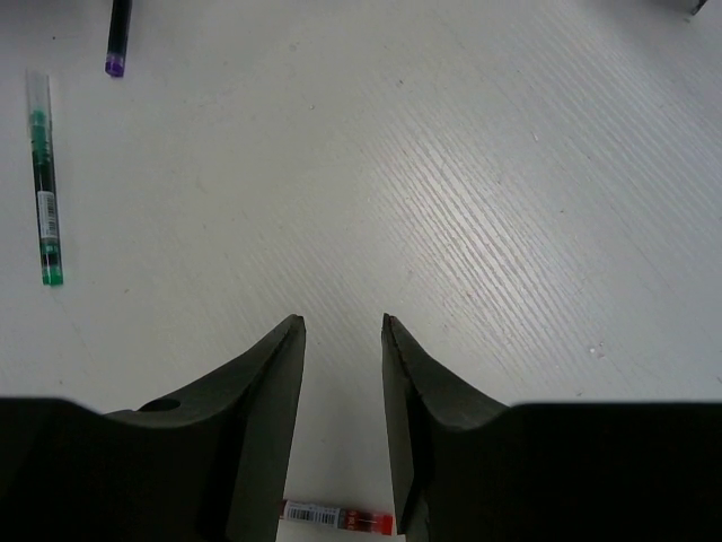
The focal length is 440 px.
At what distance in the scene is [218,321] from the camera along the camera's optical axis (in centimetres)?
25.9

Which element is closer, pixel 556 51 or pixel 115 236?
pixel 556 51

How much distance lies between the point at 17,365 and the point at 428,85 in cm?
30.5

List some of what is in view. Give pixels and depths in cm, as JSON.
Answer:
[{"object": "red pen", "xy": [337, 517], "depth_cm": 23.3}, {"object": "teal pen", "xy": [46, 193], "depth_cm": 27.5}, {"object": "table", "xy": [343, 321], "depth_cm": 24.9}]

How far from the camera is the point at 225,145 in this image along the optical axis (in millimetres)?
268

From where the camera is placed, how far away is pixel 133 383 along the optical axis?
26.3 cm

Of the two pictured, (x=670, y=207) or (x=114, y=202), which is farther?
(x=114, y=202)

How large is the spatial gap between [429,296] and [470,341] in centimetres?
3.3

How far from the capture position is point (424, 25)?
0.26 meters

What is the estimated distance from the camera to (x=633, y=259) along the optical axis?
0.23 m

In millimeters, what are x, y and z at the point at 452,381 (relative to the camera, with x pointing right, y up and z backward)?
(19, -22, -92)

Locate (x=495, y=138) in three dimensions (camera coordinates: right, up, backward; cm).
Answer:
(7.5, 7.8, -24.6)

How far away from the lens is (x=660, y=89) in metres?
0.24

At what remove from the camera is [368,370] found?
0.802ft

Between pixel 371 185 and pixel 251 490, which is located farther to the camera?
pixel 371 185

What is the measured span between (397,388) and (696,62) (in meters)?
0.26

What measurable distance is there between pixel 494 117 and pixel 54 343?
0.977 feet

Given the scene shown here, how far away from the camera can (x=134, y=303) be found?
0.877 feet
